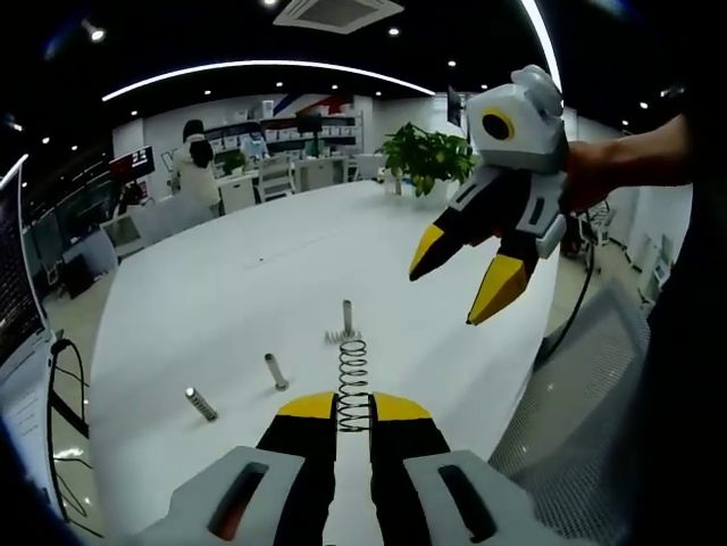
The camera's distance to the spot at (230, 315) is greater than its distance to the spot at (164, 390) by 0.15 metres.
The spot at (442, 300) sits 0.40 metres from the camera.
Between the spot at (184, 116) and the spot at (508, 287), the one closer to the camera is the spot at (508, 287).
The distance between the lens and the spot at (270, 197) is 2.79 metres.
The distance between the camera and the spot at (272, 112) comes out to 4.31 metres.
